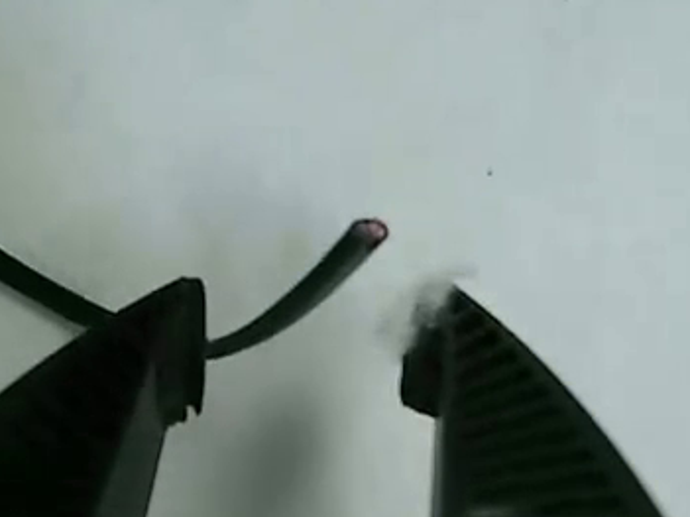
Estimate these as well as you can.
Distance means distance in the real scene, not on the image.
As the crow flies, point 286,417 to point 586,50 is 93 mm.
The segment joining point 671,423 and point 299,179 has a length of 79 mm.
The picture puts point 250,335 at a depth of 171 mm.
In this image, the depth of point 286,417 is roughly 167 mm.
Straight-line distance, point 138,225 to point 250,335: 34 mm.
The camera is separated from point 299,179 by 180 mm.
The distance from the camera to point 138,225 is 180 mm.
